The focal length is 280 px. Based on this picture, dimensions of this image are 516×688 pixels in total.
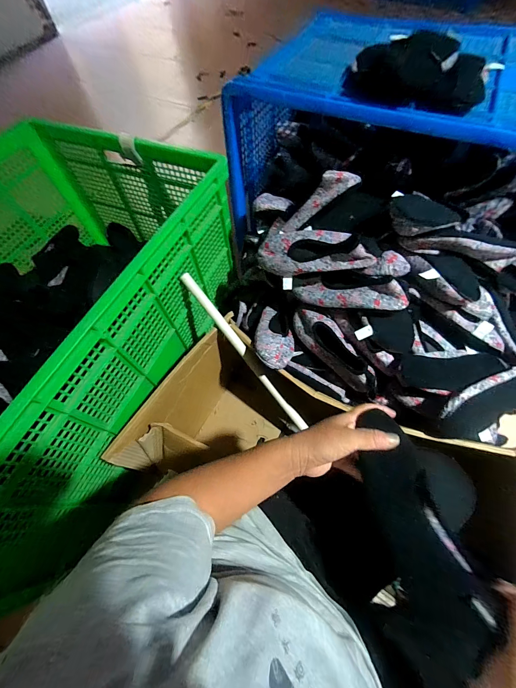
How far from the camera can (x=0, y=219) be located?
2.740ft

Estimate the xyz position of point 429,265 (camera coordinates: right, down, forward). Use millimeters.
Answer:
(357, -164, 592)

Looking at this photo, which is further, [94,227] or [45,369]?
[94,227]

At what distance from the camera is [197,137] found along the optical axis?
2.276 m

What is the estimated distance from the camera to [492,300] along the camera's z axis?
2.143 ft

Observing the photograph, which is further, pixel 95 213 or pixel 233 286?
pixel 95 213

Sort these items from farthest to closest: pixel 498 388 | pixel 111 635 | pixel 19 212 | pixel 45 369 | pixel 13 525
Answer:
pixel 19 212 > pixel 498 388 > pixel 13 525 > pixel 45 369 > pixel 111 635

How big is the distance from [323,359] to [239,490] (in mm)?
391

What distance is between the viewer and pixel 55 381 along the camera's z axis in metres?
0.443

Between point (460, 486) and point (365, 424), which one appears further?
point (365, 424)

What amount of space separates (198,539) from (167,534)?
0.105 ft

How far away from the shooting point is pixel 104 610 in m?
0.172

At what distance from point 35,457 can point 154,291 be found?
1.201ft

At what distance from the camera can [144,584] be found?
0.201 m

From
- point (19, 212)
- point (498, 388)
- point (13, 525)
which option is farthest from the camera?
point (19, 212)

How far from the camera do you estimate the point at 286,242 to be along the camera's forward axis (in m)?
0.636

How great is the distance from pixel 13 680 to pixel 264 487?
10.20 inches

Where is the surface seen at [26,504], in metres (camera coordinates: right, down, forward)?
(-0.396, 0.274, 0.486)

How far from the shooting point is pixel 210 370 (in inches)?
31.74

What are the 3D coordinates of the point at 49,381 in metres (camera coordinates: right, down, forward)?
(-0.318, 0.057, 0.434)

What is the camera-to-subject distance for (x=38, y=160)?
89.1cm

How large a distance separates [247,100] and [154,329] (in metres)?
0.574

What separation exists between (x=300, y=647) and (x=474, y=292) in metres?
0.636
